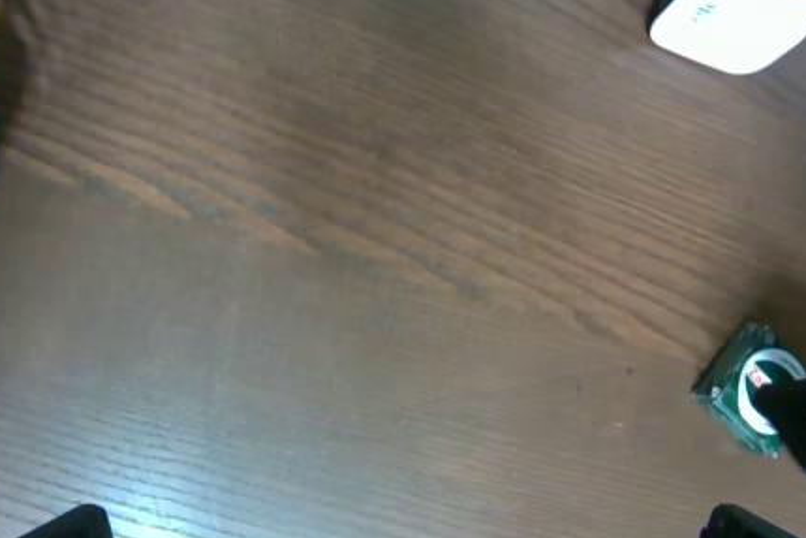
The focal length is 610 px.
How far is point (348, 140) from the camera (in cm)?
36.3
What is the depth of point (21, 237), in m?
0.323
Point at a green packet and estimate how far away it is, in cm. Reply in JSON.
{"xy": [754, 362], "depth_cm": 39.5}
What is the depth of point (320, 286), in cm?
35.7
